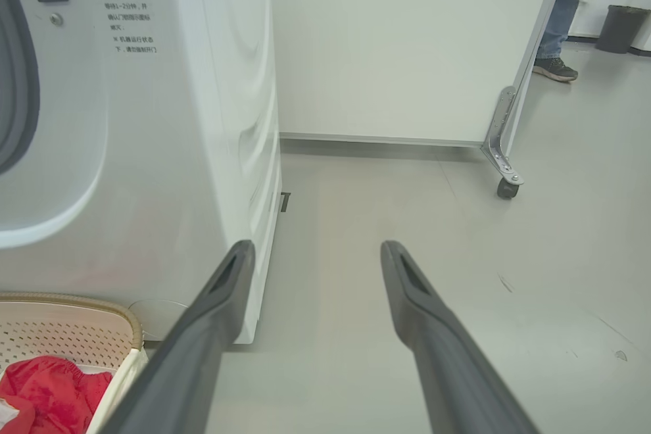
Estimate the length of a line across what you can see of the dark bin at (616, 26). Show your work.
Actual span: about 22.4 cm
Edge pixels: (604, 22), (637, 34)
Apparent span = sqrt((637 - 604)^2 + (34 - 22)^2) = 35 px
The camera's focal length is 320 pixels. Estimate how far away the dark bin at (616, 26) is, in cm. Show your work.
Distance = focal length * actual span / apparent span = 320 * 22.4 / 35 = 204.8 cm
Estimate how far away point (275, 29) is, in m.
0.69
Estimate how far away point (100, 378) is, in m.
0.42
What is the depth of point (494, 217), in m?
0.72
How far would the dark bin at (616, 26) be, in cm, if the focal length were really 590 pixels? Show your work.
Distance = focal length * actual span / apparent span = 590 * 22.4 / 35 = 377.6 cm
